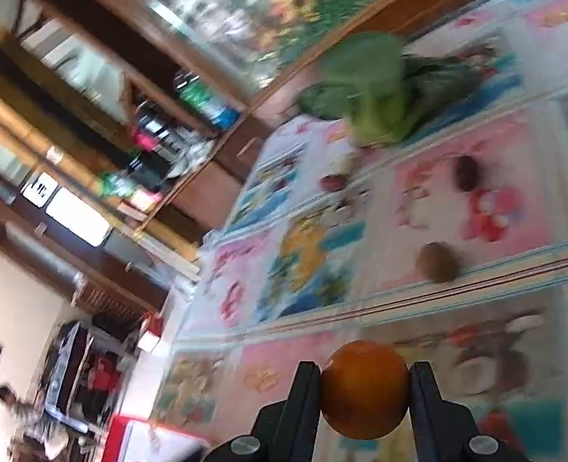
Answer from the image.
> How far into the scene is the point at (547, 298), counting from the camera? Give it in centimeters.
14.2 centimeters
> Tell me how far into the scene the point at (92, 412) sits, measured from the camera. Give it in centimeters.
327.1 centimeters
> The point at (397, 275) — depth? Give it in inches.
9.2 inches
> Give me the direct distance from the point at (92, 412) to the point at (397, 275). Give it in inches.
160.9 inches
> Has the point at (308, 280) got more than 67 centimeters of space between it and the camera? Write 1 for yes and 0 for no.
0
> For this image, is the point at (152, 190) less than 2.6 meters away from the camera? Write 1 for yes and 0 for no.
1
